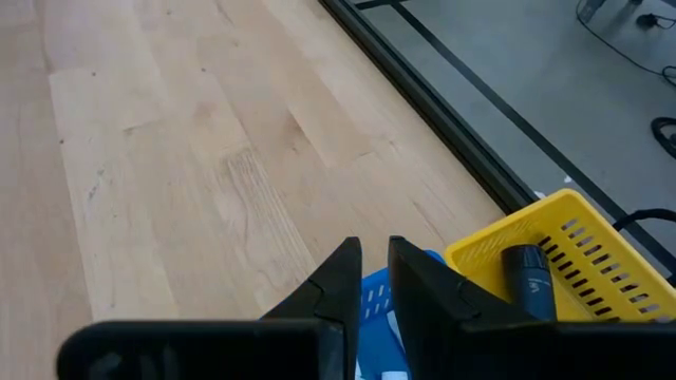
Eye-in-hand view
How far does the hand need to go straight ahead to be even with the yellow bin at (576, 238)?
107 millimeters

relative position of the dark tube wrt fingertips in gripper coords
109 millimeters to the right, 73 millimeters down, 90 millimeters forward

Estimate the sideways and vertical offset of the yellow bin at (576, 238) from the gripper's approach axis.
148 millimeters to the right, 53 millimeters down

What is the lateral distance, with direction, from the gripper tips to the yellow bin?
148 millimeters to the right

